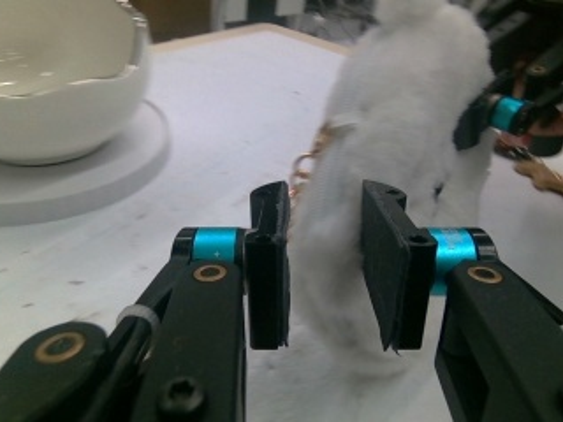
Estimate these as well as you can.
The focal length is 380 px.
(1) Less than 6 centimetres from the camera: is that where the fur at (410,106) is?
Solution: no
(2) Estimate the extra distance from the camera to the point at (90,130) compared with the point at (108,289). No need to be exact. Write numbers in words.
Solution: three centimetres
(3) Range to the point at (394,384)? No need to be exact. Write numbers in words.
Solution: seventeen centimetres
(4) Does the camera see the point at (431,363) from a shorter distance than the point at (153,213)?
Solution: yes
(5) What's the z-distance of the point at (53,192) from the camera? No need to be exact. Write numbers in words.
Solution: twenty-two centimetres
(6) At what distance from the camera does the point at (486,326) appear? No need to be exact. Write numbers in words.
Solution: six centimetres
